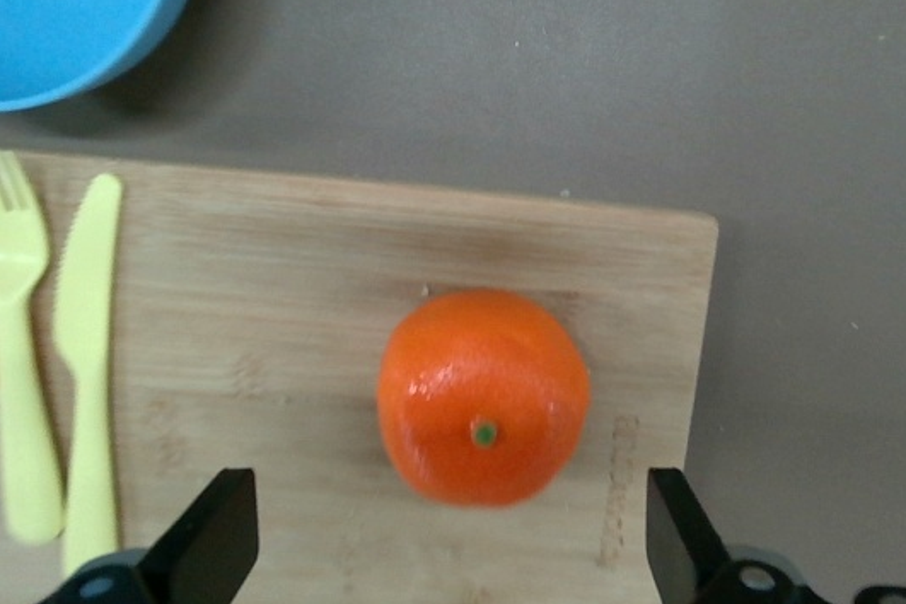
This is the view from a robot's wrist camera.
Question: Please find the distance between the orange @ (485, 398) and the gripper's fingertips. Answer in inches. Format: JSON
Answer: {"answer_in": 1.8}

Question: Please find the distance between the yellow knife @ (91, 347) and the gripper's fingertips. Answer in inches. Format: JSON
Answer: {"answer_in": 7.0}

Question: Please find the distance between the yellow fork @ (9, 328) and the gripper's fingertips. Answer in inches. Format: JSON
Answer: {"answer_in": 7.9}

